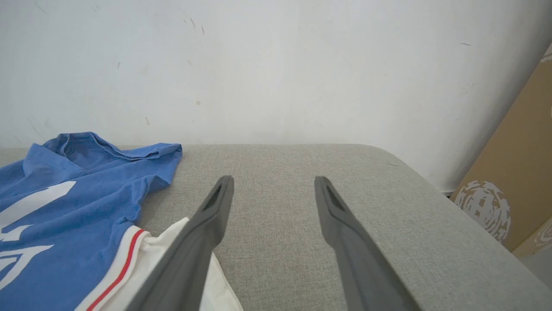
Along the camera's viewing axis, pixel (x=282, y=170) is 0.346 metres out.
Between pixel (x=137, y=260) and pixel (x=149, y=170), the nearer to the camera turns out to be pixel (x=137, y=260).
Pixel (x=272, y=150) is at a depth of 0.415 metres.
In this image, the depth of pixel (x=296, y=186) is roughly 0.310 metres.
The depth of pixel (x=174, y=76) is 0.468 metres.
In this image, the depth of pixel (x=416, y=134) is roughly 0.639 metres.
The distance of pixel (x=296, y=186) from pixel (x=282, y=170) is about 0.046 metres.
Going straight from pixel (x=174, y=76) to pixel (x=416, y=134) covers 0.685 metres.
